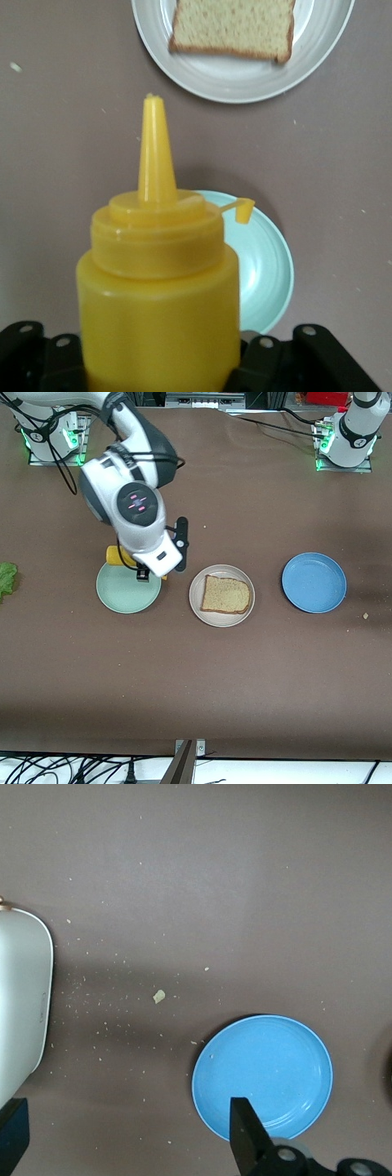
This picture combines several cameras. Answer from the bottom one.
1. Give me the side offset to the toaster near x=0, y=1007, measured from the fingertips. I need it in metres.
left: 0.129 meters
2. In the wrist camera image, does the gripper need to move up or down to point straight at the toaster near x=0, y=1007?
up
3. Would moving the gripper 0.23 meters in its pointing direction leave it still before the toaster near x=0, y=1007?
no
